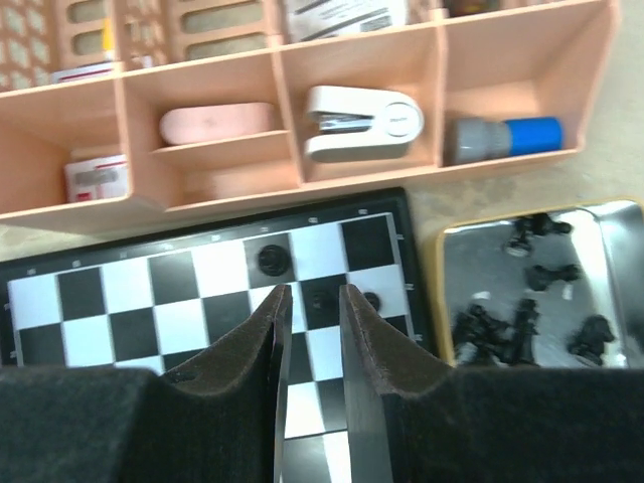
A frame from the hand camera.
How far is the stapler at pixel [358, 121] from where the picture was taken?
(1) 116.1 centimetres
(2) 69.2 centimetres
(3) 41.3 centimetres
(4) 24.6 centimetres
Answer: (4) 24.6 centimetres
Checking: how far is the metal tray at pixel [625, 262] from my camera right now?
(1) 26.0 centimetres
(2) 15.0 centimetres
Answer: (1) 26.0 centimetres
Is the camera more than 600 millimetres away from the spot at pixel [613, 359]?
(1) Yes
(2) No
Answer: (2) No
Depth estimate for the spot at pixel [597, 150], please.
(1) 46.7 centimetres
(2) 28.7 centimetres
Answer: (2) 28.7 centimetres
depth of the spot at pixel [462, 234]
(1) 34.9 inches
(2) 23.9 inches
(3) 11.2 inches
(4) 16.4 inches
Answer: (3) 11.2 inches
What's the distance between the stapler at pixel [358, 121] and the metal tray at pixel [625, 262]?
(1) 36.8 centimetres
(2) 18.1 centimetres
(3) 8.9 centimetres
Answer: (2) 18.1 centimetres
